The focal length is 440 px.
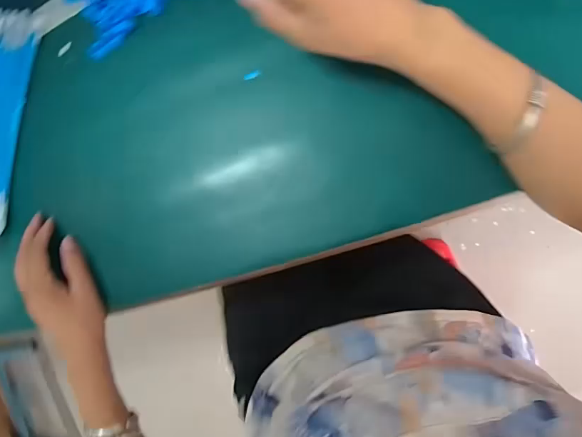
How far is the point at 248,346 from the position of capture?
18.70 inches

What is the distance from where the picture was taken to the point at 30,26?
14.98 inches

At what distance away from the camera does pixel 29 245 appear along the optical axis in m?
0.349

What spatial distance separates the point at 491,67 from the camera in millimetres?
234

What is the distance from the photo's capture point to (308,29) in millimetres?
258

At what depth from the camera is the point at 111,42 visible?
0.364 meters

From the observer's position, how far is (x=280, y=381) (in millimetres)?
431

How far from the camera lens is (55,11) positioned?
370 millimetres

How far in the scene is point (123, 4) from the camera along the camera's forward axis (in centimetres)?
35.0
